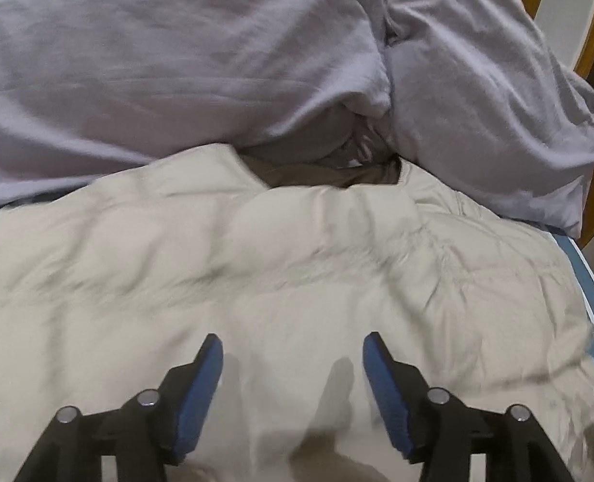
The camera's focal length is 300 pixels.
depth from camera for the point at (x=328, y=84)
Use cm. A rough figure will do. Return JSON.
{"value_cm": 27}
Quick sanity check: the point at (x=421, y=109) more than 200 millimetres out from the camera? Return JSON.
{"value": true}
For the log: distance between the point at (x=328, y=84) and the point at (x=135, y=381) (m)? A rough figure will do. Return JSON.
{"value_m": 0.30}
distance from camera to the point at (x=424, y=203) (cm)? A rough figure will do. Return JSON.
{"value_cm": 32}
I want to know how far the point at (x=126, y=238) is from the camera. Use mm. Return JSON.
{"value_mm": 205}
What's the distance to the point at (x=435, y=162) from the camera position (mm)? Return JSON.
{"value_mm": 335}
